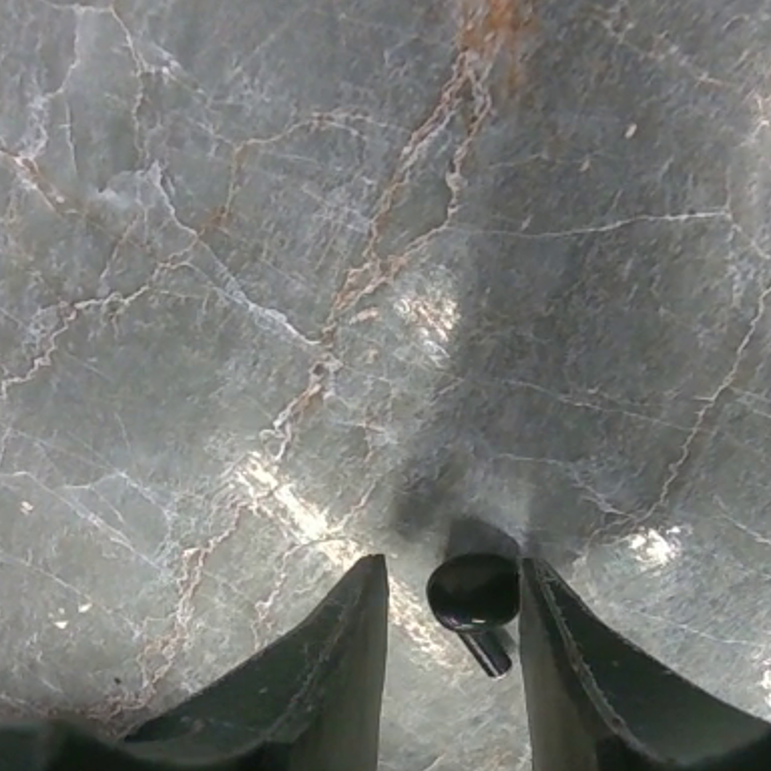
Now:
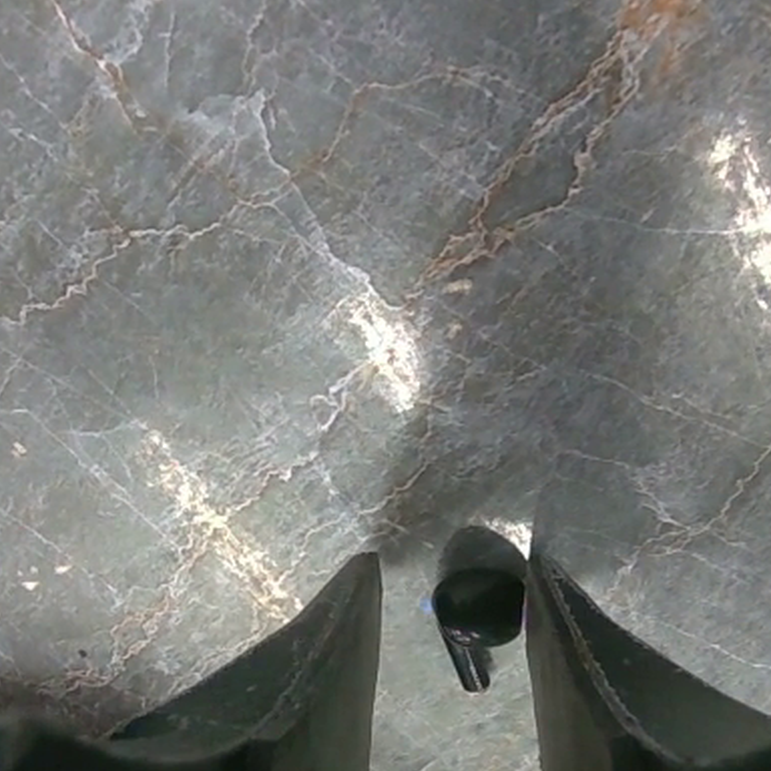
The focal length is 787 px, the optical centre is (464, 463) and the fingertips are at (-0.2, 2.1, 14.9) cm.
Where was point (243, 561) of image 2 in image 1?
[234, 586]
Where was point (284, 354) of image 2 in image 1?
[228, 396]
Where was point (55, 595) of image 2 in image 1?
[83, 631]
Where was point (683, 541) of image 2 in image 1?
[630, 528]
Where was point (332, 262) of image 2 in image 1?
[250, 307]
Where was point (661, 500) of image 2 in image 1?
[600, 492]
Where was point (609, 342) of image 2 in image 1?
[516, 348]
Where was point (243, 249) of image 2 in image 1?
[173, 307]
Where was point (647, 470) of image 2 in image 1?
[580, 465]
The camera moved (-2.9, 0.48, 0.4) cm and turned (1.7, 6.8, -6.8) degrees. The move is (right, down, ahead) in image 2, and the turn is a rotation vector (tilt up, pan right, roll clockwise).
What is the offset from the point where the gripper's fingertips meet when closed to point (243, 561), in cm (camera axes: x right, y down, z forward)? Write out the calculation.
Match in image 1: (234, 586)
Lens distortion: small
Corrected for the turn = (234, 586) rotated by (-1.7, -6.8, 6.8) degrees = (112, 581)
Shift in x = 112 − 243 = -131 px
Pixels from centre = 112 − 464 = -352 px
Depth = (focal length × move right − pixels from centre × move ahead) / shift = (787 × (-2.9) − (-352) × 0.4) / (-131) = (-2282.3 − (-140.8)) / (-131) = -2141.5 / (-131) = 16.3 cm
Right of the camera = (x − centre x) × depth / focal length = (243 − 464) × 16.3 / 787 = -4.6 cm
Down from the camera = (y − centre y) × depth / focal length = (561 − 463) × 16.3 / 787 = 2.0 cm
From the fingertips = (right, down, depth) − fingertips = (-4.6, 2.0, 16.3) − (-0.2, 2.1, 14.9) = (-4.4, -0.1, 1.4) cm
Would the fingertips close on that exact spot? maybe
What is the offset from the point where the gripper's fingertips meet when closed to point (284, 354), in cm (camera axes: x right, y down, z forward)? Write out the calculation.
Match in image 1: (228, 396)
Lens distortion: small
Corrected for the turn = (228, 396) rotated by (-1.7, -6.8, 6.8) degrees = (132, 383)
Shift in x = 132 − 284 = -152 px
Pixels from centre = 132 − 464 = -332 px
Depth = (focal length × move right − pixels from centre × move ahead) / shift = (787 × (-2.9) − (-332) × 0.4) / (-152) = (-2282.3 − (-132.8)) / (-152) = -2149.5 / (-152) = 14.1 cm
Right of the camera = (x − centre x) × depth / focal length = (284 − 464) × 14.1 / 787 = -3.2 cm
Down from the camera = (y − centre y) × depth / focal length = (354 − 463) × 14.1 / 787 = -2.0 cm
From the fingertips = (right, down, depth) − fingertips = (-3.2, -2.0, 14.1) − (-0.2, 2.1, 14.9) = (-3.0, -4.1, -0.8) cm
Would the fingertips close on that exact spot? no
